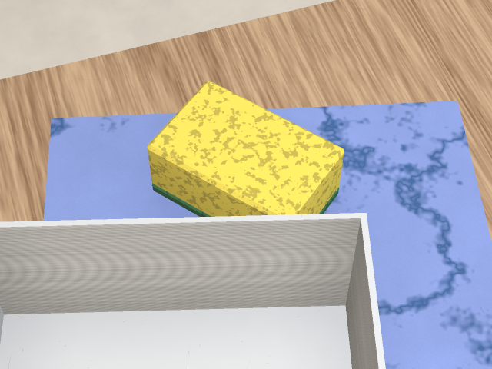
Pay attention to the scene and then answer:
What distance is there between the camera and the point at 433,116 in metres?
0.58

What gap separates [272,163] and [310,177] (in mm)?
22

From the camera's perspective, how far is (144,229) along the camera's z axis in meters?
0.44

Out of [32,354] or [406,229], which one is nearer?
[32,354]

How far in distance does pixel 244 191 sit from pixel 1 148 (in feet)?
0.53

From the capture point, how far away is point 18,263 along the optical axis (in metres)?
0.46

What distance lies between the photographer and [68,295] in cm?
48.6

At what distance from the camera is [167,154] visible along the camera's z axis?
0.51 metres

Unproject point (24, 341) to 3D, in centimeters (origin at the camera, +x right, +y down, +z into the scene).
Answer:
(-11.2, 7.9, 49.1)

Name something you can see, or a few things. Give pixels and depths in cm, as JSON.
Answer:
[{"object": "sponge", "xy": [241, 160], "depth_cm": 51.0}]

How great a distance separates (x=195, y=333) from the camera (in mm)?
494

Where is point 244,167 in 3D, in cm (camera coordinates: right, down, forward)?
(-0.1, -0.9, 50.7)

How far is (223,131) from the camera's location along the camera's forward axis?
0.52 metres

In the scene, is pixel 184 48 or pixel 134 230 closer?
pixel 134 230

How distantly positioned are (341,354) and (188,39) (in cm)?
23.8

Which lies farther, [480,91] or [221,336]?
[480,91]

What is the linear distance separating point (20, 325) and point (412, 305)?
0.20 metres

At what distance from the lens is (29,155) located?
566mm
